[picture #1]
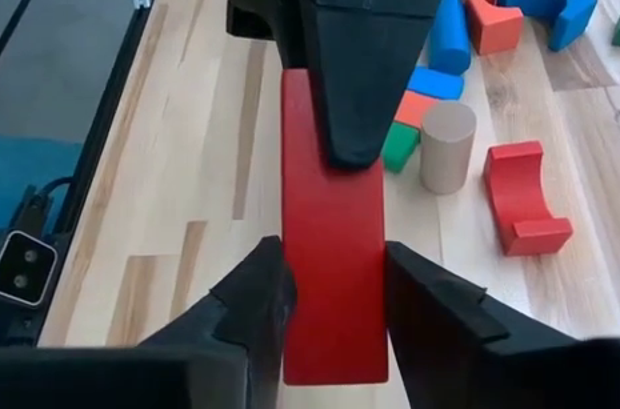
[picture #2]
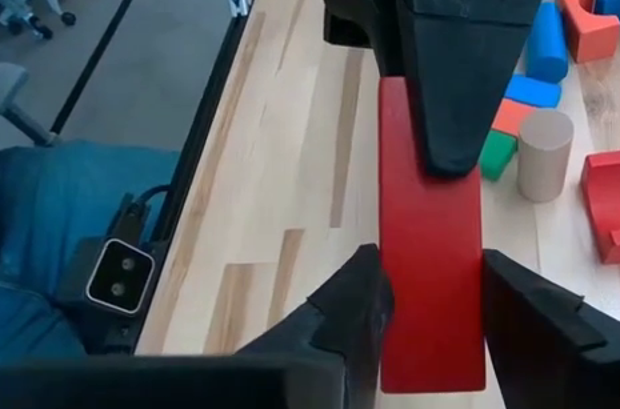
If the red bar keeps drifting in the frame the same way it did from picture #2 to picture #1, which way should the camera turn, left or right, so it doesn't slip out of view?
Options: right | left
left
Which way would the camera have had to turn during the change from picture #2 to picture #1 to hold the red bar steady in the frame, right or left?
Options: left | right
left
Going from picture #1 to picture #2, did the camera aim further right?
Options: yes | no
no
